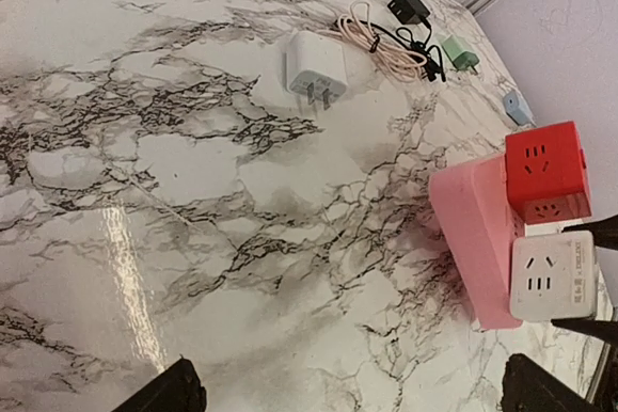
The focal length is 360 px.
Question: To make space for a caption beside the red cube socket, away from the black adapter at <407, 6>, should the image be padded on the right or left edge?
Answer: Right

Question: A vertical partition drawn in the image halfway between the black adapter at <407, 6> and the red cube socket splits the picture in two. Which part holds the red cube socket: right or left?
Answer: Right

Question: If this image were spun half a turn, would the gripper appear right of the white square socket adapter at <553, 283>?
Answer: Yes

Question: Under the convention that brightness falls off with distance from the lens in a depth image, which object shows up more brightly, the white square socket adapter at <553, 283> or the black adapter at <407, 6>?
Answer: The white square socket adapter

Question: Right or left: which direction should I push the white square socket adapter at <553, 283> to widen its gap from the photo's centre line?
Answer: Right

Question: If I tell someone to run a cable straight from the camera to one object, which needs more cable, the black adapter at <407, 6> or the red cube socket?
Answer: The black adapter

